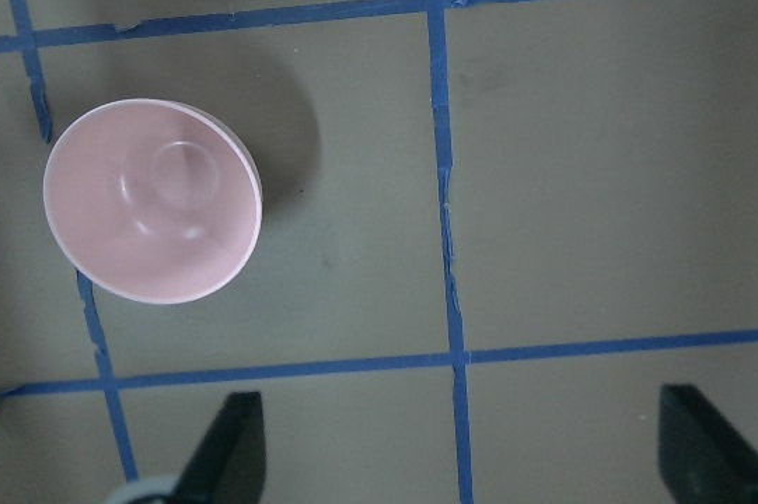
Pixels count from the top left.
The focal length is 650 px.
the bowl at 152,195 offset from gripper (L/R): left by 178 mm
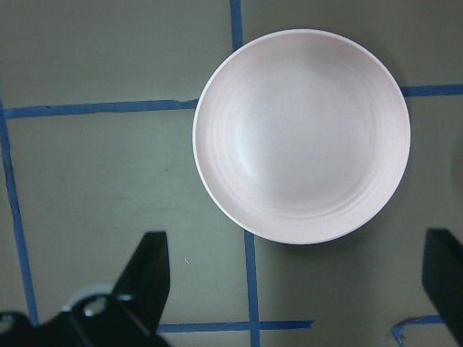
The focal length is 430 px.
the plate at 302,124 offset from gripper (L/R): right by 20 mm
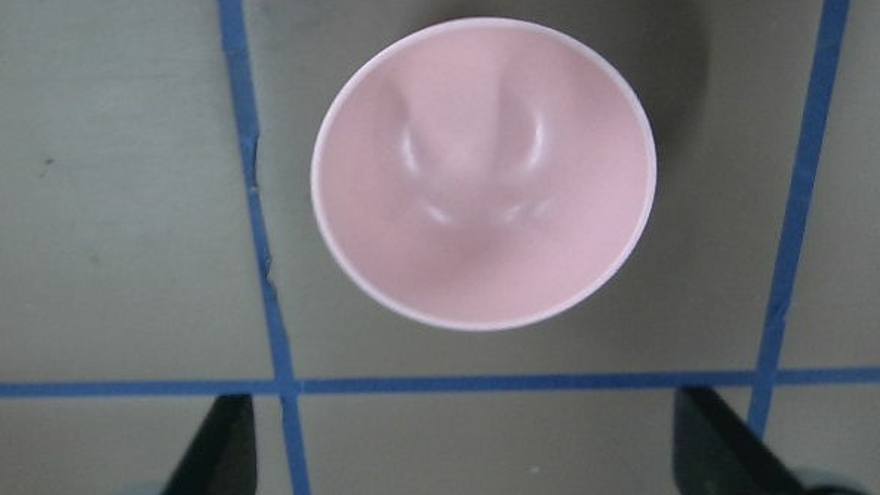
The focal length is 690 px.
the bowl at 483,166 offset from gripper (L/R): right by 19 mm
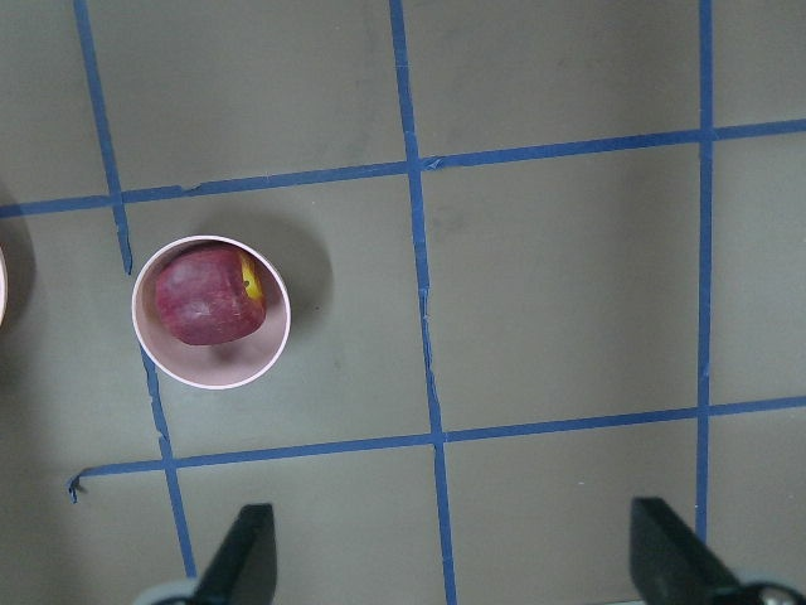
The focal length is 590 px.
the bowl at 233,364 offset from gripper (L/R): left by 156 mm
